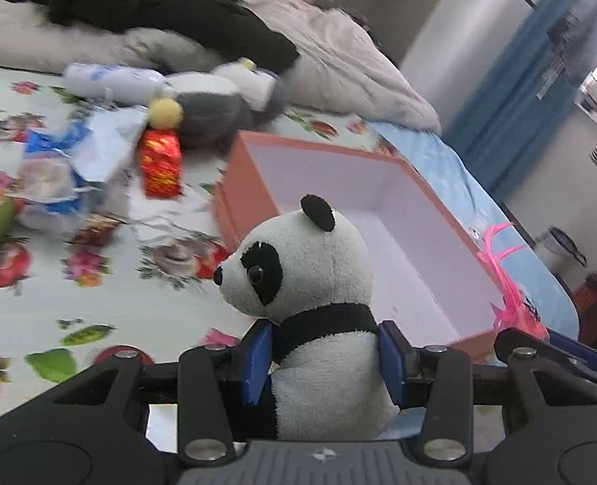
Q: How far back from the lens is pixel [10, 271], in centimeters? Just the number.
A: 35.8
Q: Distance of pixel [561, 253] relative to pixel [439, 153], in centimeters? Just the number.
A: 144.1
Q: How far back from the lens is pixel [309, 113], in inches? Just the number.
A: 37.2
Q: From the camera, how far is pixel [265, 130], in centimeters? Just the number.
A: 79.5
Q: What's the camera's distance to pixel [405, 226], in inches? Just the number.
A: 26.5
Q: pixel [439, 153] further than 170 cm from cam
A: No
